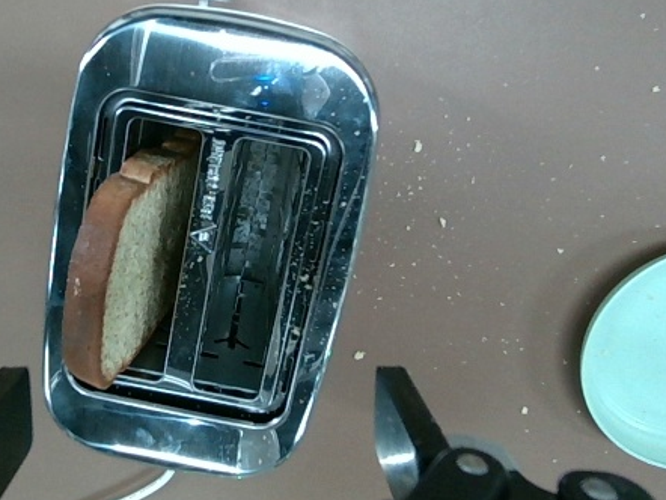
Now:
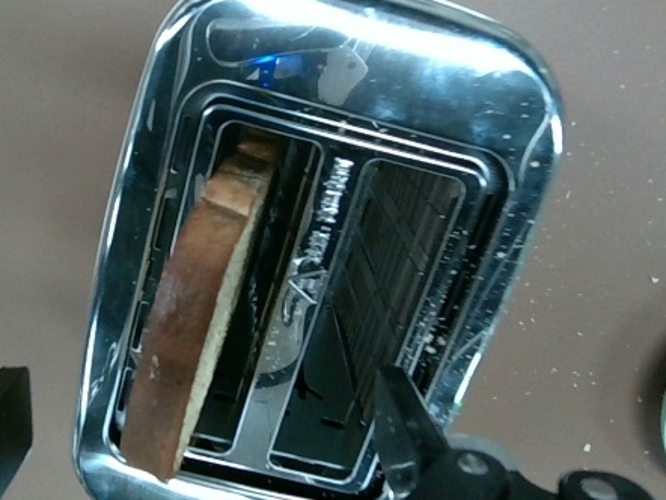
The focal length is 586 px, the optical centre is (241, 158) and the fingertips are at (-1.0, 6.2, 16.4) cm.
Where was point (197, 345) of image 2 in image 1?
[106, 268]
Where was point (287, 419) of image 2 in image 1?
[210, 357]
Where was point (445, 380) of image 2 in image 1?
[318, 307]
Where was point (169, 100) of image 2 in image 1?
[90, 105]
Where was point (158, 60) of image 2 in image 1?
[82, 78]
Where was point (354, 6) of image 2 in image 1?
[212, 28]
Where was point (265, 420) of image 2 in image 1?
[186, 351]
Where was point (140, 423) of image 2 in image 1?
[72, 332]
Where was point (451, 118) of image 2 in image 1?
[290, 103]
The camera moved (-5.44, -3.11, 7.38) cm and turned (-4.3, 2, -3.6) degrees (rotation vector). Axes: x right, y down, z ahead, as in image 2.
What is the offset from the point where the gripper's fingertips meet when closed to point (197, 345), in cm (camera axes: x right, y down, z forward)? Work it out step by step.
Same point in image 1: (106, 268)
Lens distortion: small
Without the rotation = (106, 268) rotated by (4.3, -2, 3.6) degrees = (81, 215)
Shift in y = 215 - 345 = -130 px
Pixels from centre = 215 - 158 = 57 px
Depth = (focal length * move down - pixels from centre * move ahead) / shift = (586 * (-3.11) - 57 * 7.38) / (-130) = (-1822.46 - 420.66) / (-130) = -2243.12 / (-130) = 17.3 cm
Right of the camera = (x - centre x) * depth / focal length = (197 - 241) * 17.3 / 586 = -1.3 cm
Down from the camera = (y - centre y) * depth / focal length = (345 - 158) * 17.3 / 586 = 5.5 cm
From the fingertips = (right, down, depth) - fingertips = (-1.3, 5.5, 17.3) - (-1.0, 6.2, 16.4) = (-0.3, -0.7, 0.9) cm
Would closing now pinch that exact spot? maybe
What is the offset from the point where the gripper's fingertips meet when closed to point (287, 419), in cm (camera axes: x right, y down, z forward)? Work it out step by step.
Same point in image 1: (210, 357)
Lens distortion: small
Without the rotation = (210, 357) rotated by (4.3, -2, 3.6) degrees = (180, 307)
Shift in y = 307 - 419 = -112 px
Pixels from centre = 307 - 158 = 149 px
Depth = (focal length * move down - pixels from centre * move ahead) / shift = (586 * (-3.11) - 149 * 7.38) / (-112) = (-1822.46 - 1099.62) / (-112) = -2922.08 / (-112) = 26.1 cm
Right of the camera = (x - centre x) * depth / focal length = (287 - 241) * 26.1 / 586 = 2.0 cm
Down from the camera = (y - centre y) * depth / focal length = (419 - 158) * 26.1 / 586 = 11.6 cm
From the fingertips = (right, down, depth) - fingertips = (2.0, 11.6, 26.1) - (-1.0, 6.2, 16.4) = (3.0, 5.4, 9.7) cm
Would closing now pinch that exact spot? no
